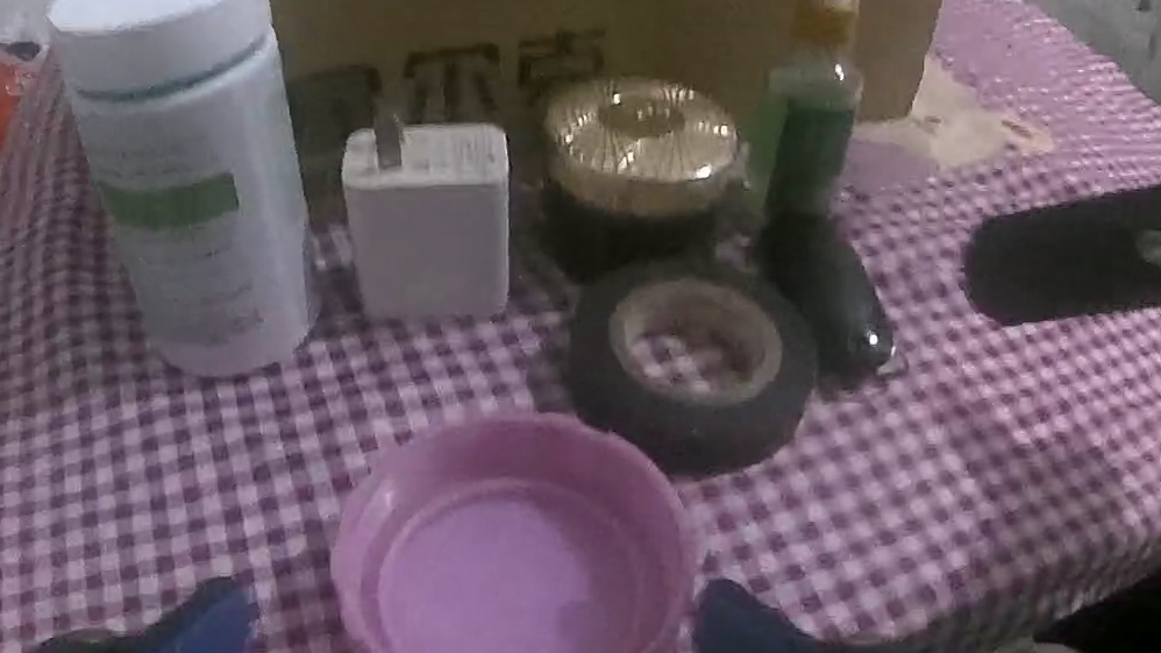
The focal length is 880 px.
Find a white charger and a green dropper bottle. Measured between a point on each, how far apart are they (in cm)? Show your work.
White charger: at (428, 219), depth ≈ 22.4 cm
Green dropper bottle: at (812, 108), depth ≈ 24.4 cm
Offset across the image ≈ 12.3 cm
Depth offset = 24.4 - 22.4 = 2.0 cm
Straight-line distance = sqrt(offset across the image^2 + depth offset^2) = sqrt(12.3^2 + 2.0^2) = 12.5 cm
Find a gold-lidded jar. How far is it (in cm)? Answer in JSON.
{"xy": [638, 155], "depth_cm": 23.3}
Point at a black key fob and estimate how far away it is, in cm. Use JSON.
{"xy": [841, 295], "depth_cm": 23.7}
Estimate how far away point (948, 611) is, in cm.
18.1
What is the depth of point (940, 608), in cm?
18.2
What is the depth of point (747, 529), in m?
0.201
